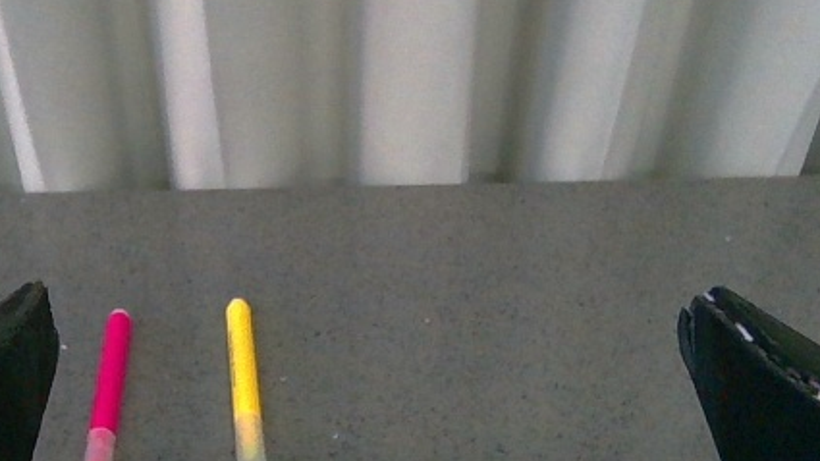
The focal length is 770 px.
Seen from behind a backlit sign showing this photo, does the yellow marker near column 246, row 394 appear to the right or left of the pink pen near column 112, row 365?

left

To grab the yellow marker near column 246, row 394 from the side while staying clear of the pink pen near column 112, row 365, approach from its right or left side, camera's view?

right

